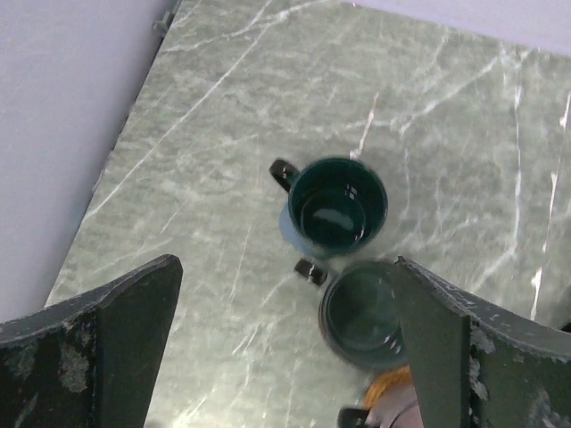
Looking at this photo, what's the depth of the surface at (392,333)? No need to be exact. Spell it out.
thirty-eight centimetres

Camera distance of the dark green cup at (338,205)? No need to be exact. Spell it out.
forty-three centimetres

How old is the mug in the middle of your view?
I can't tell its age from a photo.

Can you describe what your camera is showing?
My two dark gripper fingers are above a grey, marble-patterned surface with dark green mugs on it and part of another mug with an orange-brown rim at the bottom edge.

What's the z-distance of the surface at (34,168) from the camera? No need to be exact. Spell it out.
thirty-nine centimetres

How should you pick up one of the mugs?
Grip the handle or rim gently, keeping it upright.

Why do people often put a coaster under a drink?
A coaster protects the table from heat, moisture and ring marks.

